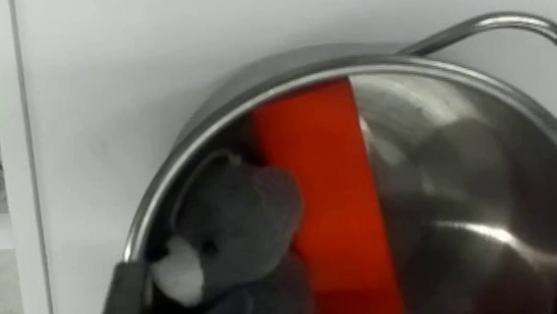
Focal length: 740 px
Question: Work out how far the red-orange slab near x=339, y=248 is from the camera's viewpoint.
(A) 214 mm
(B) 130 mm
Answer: A

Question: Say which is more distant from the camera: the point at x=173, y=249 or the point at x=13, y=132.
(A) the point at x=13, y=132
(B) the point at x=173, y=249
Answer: A

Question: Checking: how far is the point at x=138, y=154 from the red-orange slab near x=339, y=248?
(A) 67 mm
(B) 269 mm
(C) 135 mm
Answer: A

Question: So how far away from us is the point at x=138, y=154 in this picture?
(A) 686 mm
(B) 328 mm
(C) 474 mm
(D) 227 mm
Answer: D

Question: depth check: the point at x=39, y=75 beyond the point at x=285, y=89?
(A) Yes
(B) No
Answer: A

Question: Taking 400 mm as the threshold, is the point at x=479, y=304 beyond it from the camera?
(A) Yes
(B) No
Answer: B

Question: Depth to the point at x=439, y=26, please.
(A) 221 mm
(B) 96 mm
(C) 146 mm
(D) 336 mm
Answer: A

